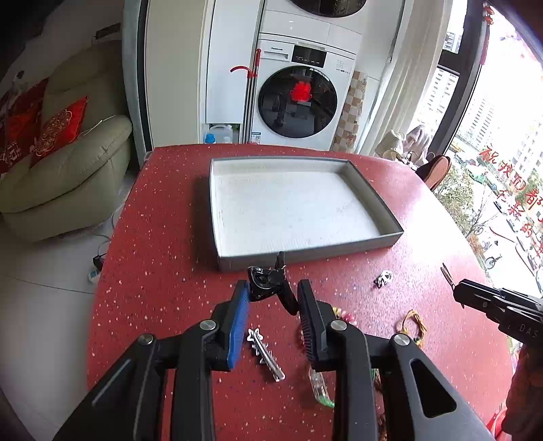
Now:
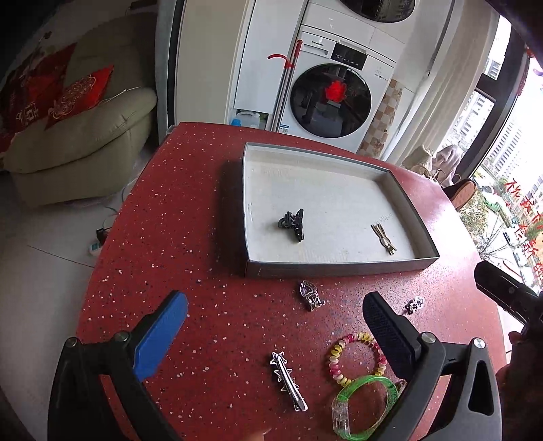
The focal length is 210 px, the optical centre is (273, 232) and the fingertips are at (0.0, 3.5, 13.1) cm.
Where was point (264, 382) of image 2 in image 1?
[246, 357]
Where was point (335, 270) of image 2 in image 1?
[299, 256]
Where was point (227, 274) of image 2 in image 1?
[206, 271]
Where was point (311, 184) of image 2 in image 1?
[276, 185]
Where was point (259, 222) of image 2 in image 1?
[229, 225]
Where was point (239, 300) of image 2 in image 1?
[217, 291]
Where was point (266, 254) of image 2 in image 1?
[237, 250]
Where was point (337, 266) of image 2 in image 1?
[299, 252]
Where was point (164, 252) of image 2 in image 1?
[153, 261]
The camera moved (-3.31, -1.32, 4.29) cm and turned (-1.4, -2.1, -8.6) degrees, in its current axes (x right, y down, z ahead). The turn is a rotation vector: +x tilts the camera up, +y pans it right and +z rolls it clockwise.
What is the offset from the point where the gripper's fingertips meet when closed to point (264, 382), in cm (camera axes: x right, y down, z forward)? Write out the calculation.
Match in image 1: (246, 357)
Lens distortion: too large to triangulate
Estimated depth ≈ 15.3 cm
Right of the camera ≈ -0.8 cm
Down from the camera ≈ 13.6 cm
Offset = (right, down, depth) - fingertips = (-0.8, 13.6, 15.3) - (0.0, 3.5, 13.1) = (-0.8, 10.1, 2.2) cm
Would the fingertips close on that exact spot? no
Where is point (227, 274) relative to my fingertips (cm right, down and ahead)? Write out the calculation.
Match in image 1: (206, 271)
Lens distortion: small
Without the rotation = (206, 271) rotated by (1.4, 2.1, 8.6) degrees = (210, 256)
Parallax in y = 256 - 274 = -18 px
Pixels from centre = 256 - 232 = 24 px
Depth = (focal length * move down - pixels from centre * move ahead) / parallax = (210 * (-1.32) - 24 * 4.29) / (-18) = (-277.2 - 102.96) / (-18) = -380.16 / (-18) = 21.1 cm
Right of the camera ≈ -4.8 cm
Down from the camera ≈ 4.4 cm
Offset = (right, down, depth) - fingertips = (-4.8, 4.4, 21.1) - (0.0, 3.5, 13.1) = (-4.8, 0.9, 8.0) cm
Would the fingertips close on that exact spot? no
